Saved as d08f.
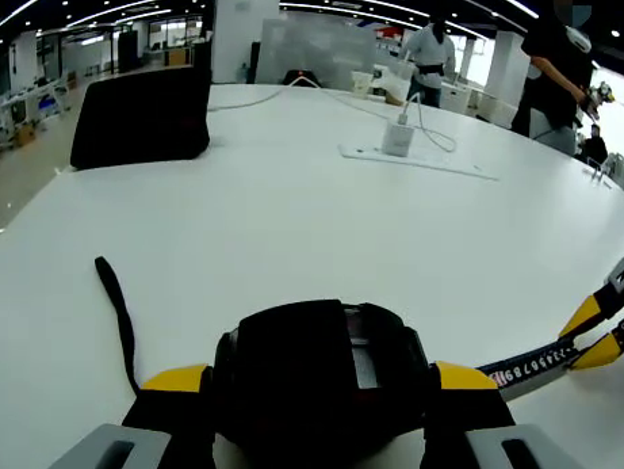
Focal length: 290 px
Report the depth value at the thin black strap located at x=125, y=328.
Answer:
158 mm
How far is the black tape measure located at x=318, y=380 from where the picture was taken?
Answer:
77 mm
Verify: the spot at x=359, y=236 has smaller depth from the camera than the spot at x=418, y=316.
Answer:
no
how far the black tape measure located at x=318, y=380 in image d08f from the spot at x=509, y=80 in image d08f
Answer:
6721 mm
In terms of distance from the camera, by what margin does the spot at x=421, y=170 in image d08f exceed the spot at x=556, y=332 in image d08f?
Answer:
245 mm
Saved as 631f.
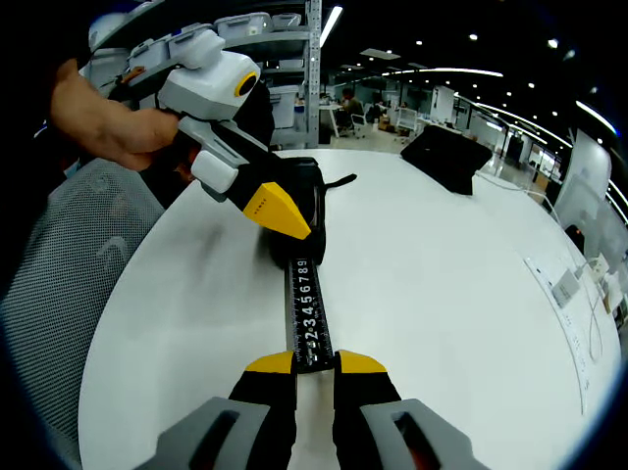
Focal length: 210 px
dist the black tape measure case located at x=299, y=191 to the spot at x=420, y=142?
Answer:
482 mm
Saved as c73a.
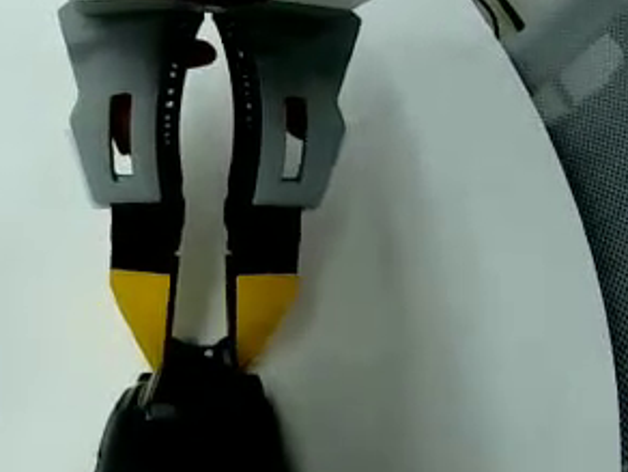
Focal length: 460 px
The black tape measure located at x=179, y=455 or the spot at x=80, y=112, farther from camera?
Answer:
the spot at x=80, y=112
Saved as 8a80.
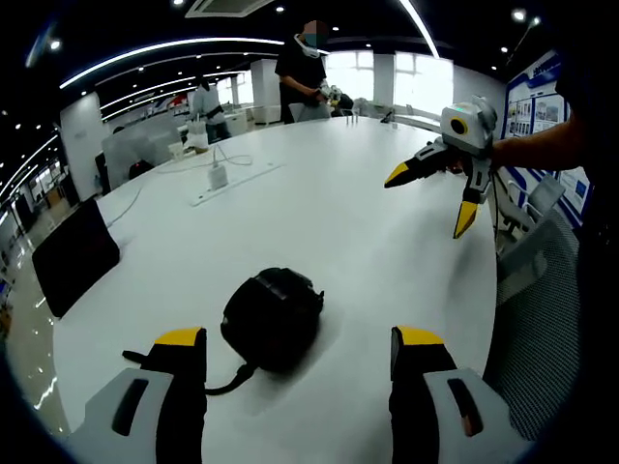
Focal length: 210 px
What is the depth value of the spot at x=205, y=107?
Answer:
2292 mm
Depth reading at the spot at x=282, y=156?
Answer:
675 mm
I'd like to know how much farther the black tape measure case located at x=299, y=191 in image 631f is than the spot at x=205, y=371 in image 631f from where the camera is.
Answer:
51 mm
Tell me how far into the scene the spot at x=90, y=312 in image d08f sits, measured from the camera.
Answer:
168 mm
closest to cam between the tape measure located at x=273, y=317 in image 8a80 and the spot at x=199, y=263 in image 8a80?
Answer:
the tape measure located at x=273, y=317 in image 8a80
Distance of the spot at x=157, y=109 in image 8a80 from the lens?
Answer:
4017 mm
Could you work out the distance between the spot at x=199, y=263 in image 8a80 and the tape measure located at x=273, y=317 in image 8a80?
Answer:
209 mm
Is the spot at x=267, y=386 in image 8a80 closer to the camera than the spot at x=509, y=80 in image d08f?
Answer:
yes
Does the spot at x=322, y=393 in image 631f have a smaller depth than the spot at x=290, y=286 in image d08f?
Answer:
yes
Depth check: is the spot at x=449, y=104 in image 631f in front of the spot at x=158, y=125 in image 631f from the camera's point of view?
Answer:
no
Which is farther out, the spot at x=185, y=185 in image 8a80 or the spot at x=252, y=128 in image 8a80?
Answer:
the spot at x=252, y=128 in image 8a80
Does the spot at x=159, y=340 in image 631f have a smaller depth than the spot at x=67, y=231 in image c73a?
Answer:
yes
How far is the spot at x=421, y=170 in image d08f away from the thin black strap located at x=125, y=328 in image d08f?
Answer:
442 mm
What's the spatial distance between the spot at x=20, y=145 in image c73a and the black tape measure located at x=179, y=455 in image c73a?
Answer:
215 mm
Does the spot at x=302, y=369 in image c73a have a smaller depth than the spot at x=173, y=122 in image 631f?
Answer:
no
